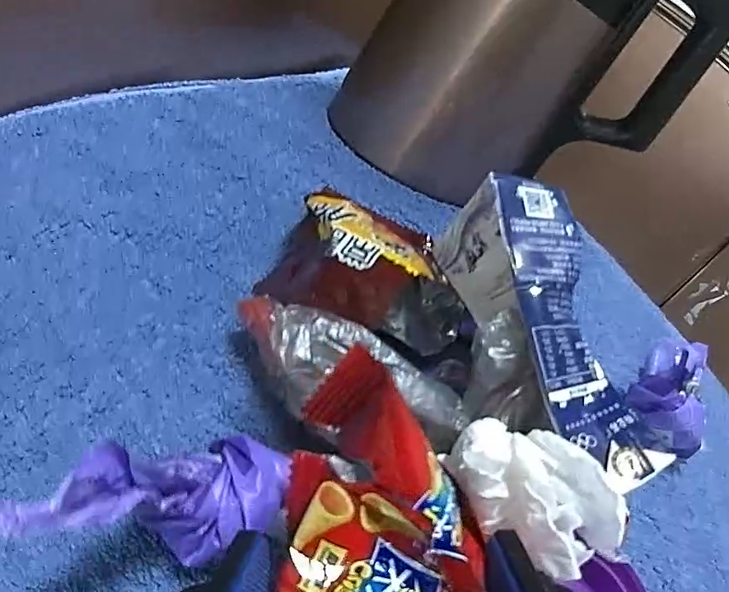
how far away is the spot at pixel (576, 252) from the camera in this shot
Use a full sentence. In camera coordinates, the spot at pixel (576, 252) has a depth of 190 mm.
Guess how far the spot at pixel (594, 571) is from the lens. Use a full sentence. Measured from the camera, the spot at pixel (594, 571) is 154 mm away.
How far away from the viewer does the spot at pixel (551, 177) sit? Use a full sentence. From the viewpoint of this photo, the spot at pixel (551, 177) is 1015 mm away.
Which is more close to camera, the spot at pixel (471, 403) or the spot at pixel (714, 370)? Use a full sentence. In the comparison between the spot at pixel (471, 403) and the spot at pixel (714, 370), the closer to the camera is the spot at pixel (471, 403).
How far away from the viewer does the spot at pixel (651, 590) sit? Use a full sentence. From where the picture was taken, the spot at pixel (651, 590) is about 181 mm away.
Estimate the distance between the camera and the spot at pixel (649, 153). Use a full sentence. From the viewpoint of this photo, the spot at pixel (649, 153) is 862 mm away.
